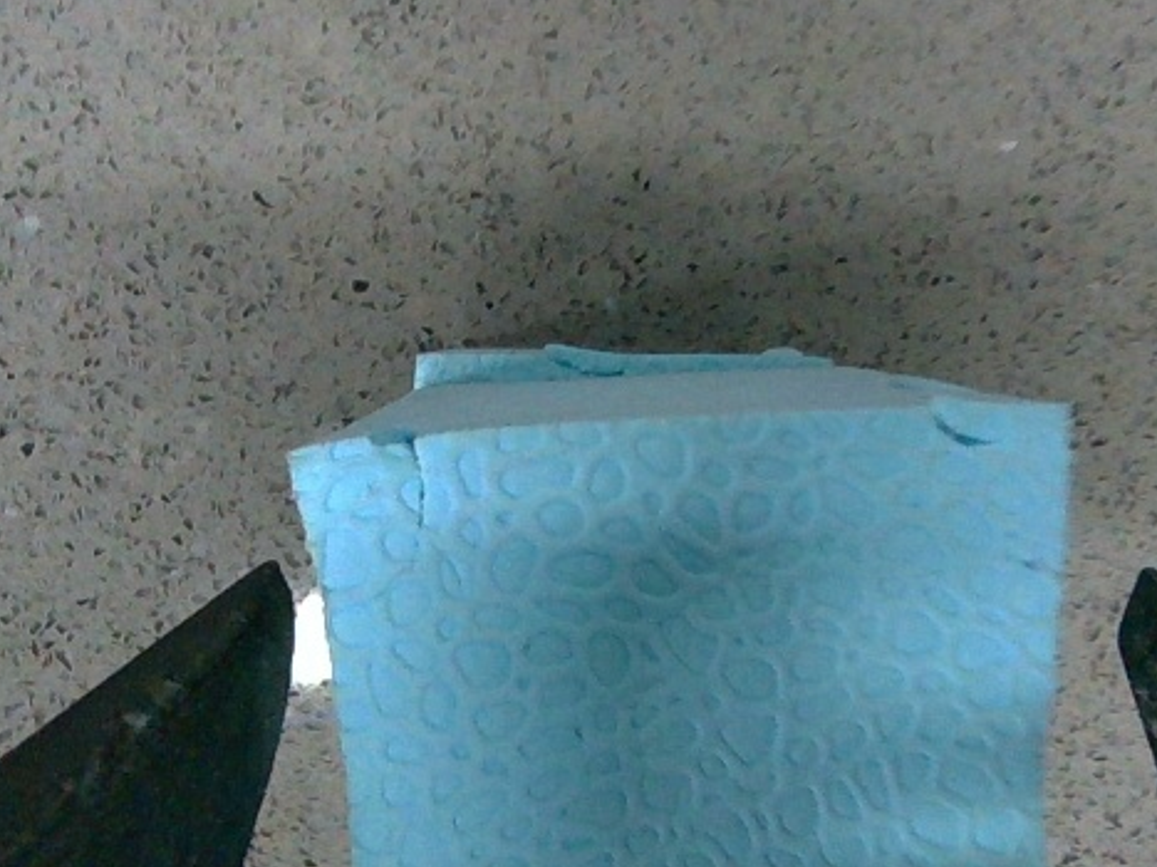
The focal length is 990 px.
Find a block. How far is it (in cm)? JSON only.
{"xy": [694, 627], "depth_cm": 7.5}
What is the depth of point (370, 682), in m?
0.074
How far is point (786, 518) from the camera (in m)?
0.076
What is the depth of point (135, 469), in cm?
18.8
